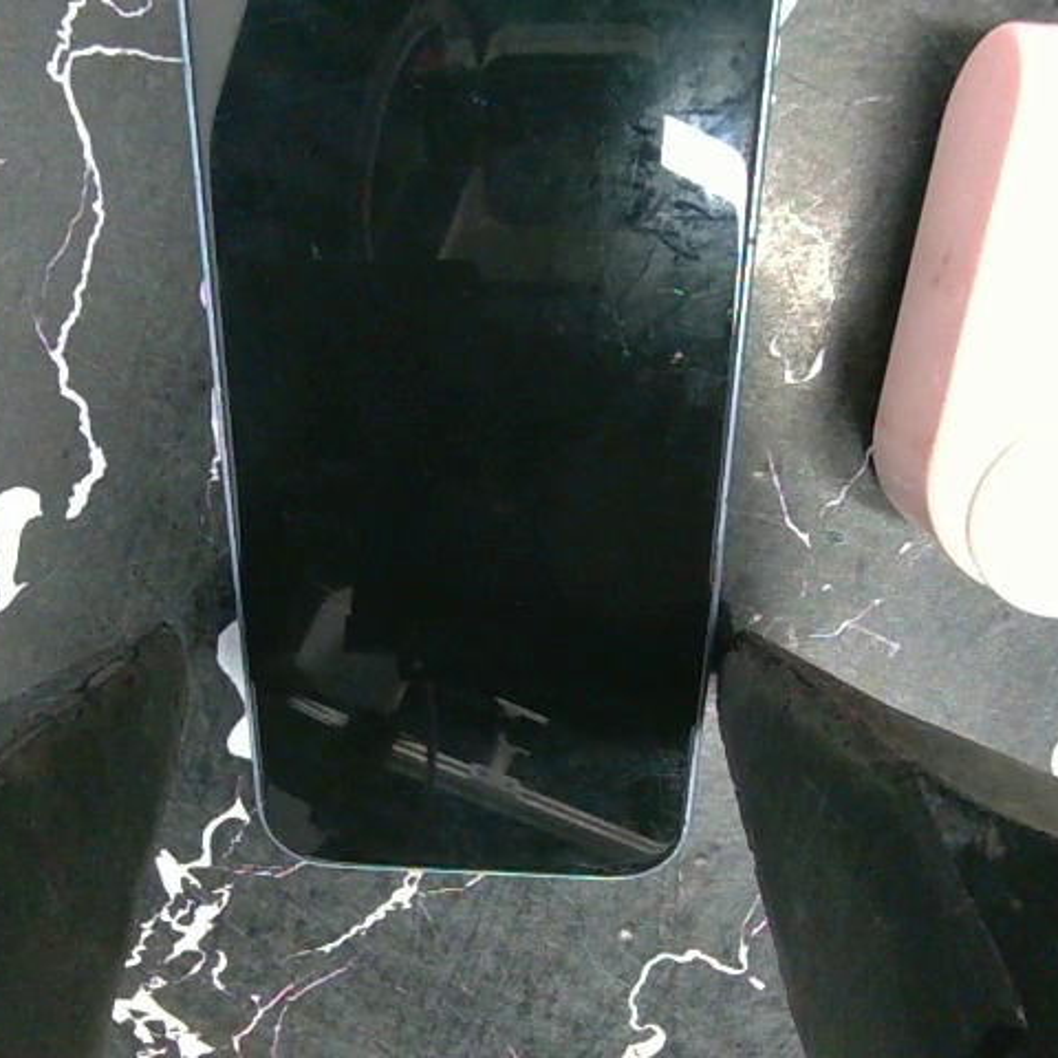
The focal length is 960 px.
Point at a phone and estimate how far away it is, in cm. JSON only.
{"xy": [483, 155], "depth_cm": 12.1}
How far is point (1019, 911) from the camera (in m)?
0.070
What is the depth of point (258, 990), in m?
0.181
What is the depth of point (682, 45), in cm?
11.5
